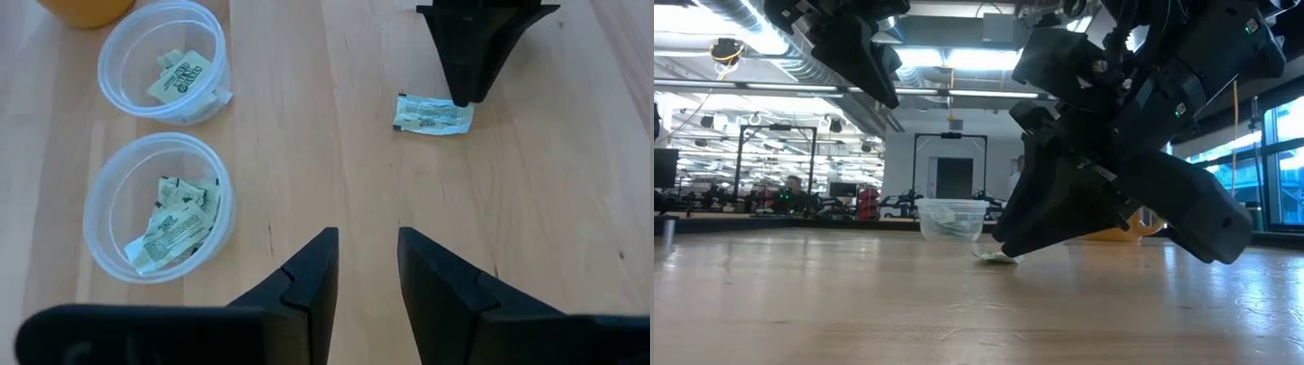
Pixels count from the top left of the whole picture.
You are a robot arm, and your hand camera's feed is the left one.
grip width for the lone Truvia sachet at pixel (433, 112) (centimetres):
3.0
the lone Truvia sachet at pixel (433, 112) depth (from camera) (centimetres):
26.9
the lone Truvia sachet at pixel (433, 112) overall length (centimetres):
6.2
